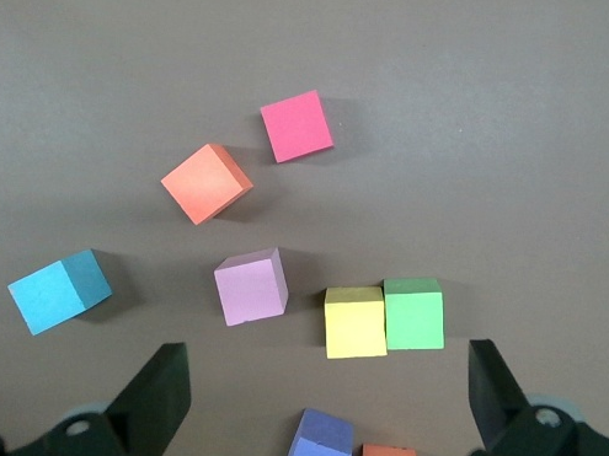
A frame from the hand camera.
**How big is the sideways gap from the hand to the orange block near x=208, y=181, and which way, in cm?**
From here, 13.9 cm left.

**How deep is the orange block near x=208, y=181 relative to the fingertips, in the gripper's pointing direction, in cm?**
Roughly 32.0 cm ahead of the tips.

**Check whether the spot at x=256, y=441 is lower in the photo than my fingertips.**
Yes.

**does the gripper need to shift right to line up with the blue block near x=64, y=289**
No.

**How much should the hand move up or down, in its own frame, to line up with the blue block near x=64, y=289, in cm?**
You'd move 9.5 cm down.

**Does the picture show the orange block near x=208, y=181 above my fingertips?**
Yes.

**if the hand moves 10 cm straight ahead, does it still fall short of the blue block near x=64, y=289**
Yes.

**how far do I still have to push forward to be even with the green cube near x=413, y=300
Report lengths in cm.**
I'd say 31.7 cm.

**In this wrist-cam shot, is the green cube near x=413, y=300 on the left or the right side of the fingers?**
Right, that's it.

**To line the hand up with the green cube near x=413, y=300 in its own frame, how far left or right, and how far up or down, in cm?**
It's 6.9 cm right and 10.8 cm down in the gripper's frame.

